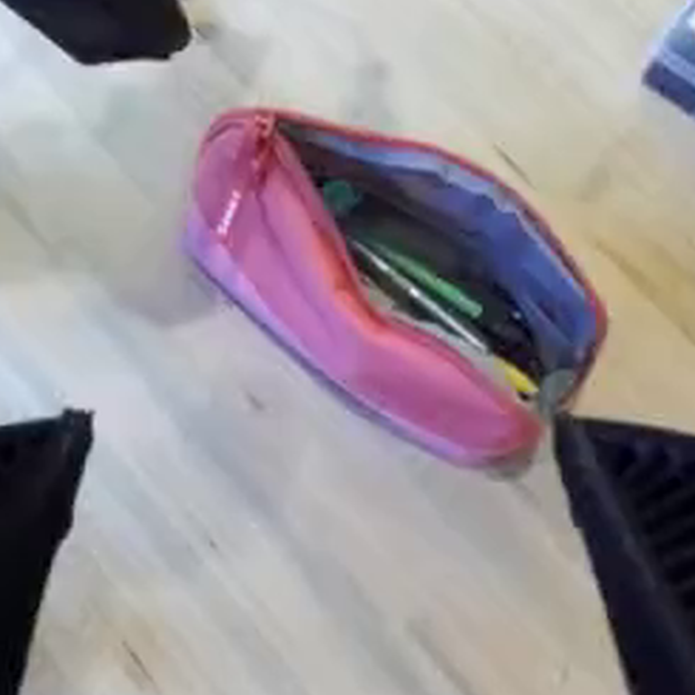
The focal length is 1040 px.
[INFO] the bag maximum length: 22.6 centimeters
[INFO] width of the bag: 12.7 centimeters
